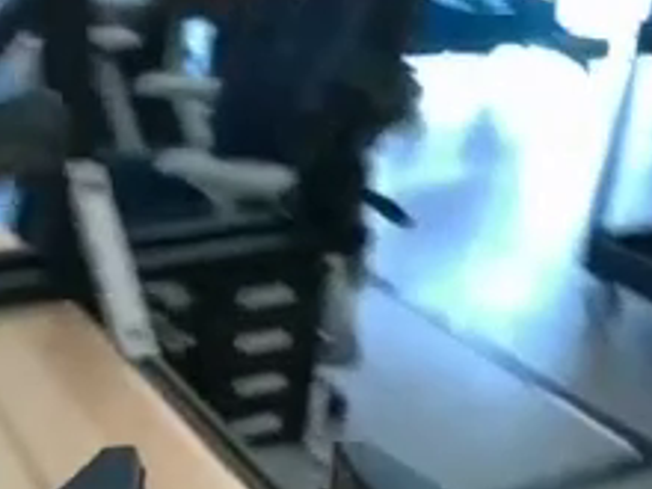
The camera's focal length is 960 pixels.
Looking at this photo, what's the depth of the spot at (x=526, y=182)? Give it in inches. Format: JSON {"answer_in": 160}
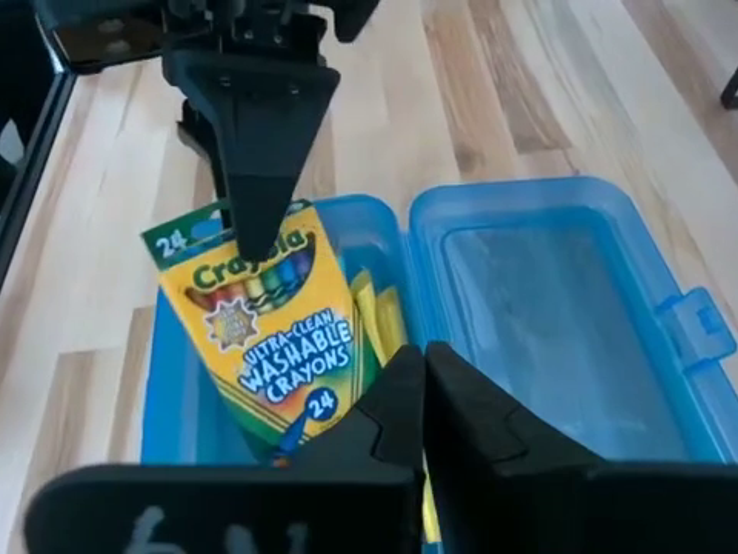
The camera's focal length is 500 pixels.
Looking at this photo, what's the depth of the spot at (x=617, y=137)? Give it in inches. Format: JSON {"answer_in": 14}
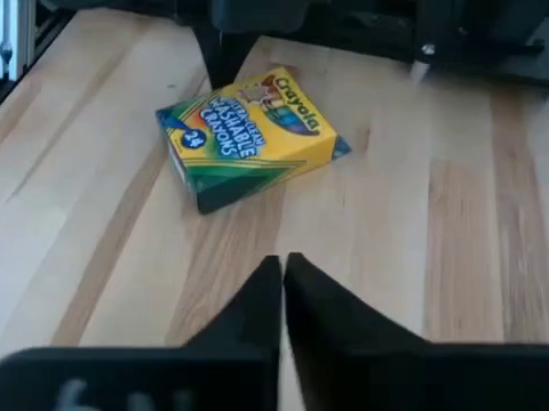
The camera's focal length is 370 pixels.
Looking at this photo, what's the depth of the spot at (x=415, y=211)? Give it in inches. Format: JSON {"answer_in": 10}
